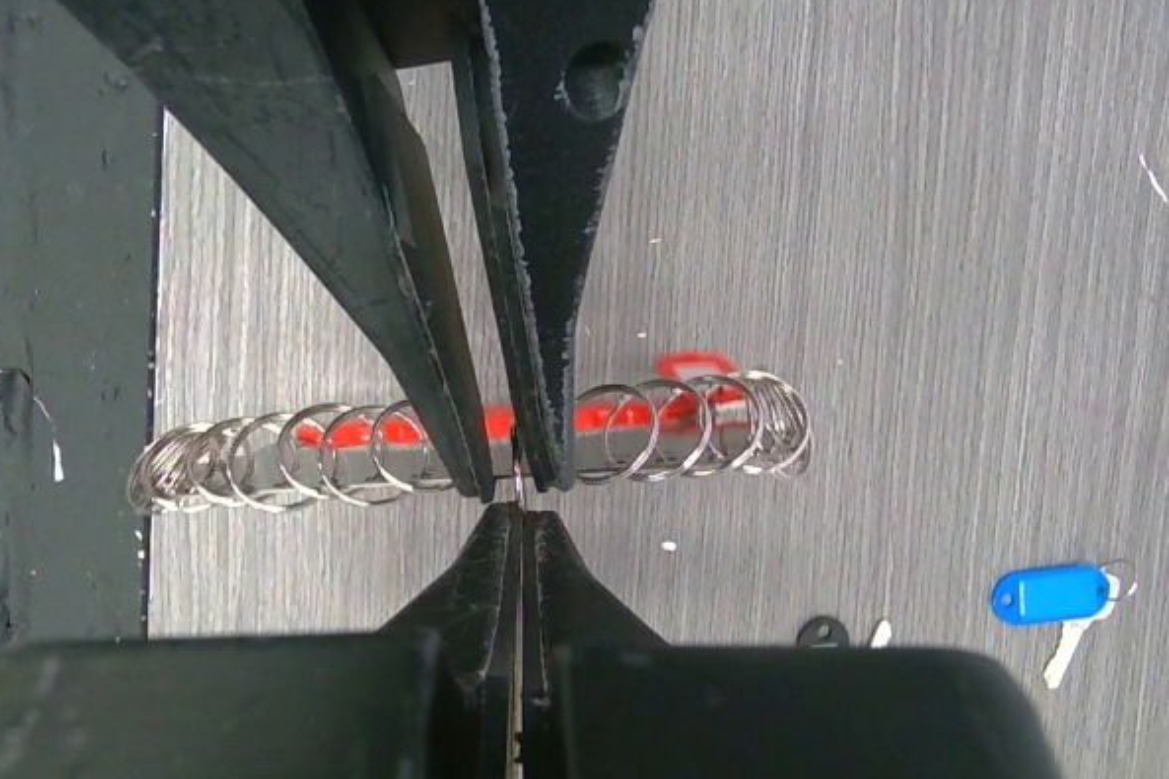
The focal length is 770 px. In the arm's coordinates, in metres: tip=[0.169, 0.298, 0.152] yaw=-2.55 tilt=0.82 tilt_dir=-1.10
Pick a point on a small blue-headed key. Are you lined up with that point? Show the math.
Small blue-headed key: pixel (1075, 590)
Going straight down, the gripper lands at: (486, 456)
Error right in the image ≈ 0.238 m
Error up in the image ≈ -0.055 m
Image right, in the arm's axes = (cos(yaw), sin(yaw)) = (cos(-2.55), sin(-2.55)) = (-0.830, -0.558)
Image up, in the arm's axes = (-sin(yaw), cos(yaw)) = (0.558, -0.830)
Move = error right × image right + error up × image up = 0.238 × (-0.830, -0.558) + (-0.055) × (0.558, -0.830) = (-0.228, -0.087) m
Target = tip + move = (0.169, 0.298) + (-0.228, -0.087) = (-0.059, 0.211) m
Length of the move = √((-0.228)² + (-0.087)²) = 0.244 m
Lined up (within 0.02 m)? 0.244 ≥ 0.02, so no
